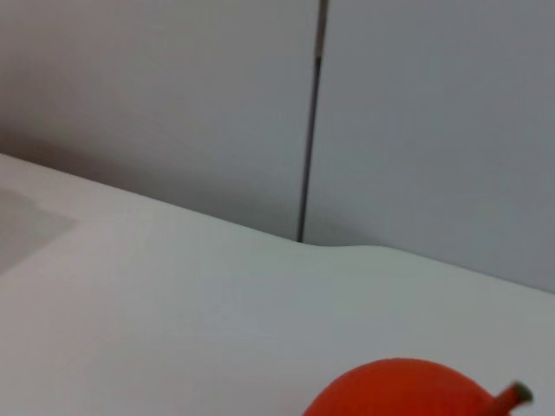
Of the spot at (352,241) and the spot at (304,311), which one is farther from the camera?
spot at (352,241)
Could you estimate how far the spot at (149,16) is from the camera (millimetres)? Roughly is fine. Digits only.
336
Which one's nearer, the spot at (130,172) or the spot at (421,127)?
spot at (421,127)
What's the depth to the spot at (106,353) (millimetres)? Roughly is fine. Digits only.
241
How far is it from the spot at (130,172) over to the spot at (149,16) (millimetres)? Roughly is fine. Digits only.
118
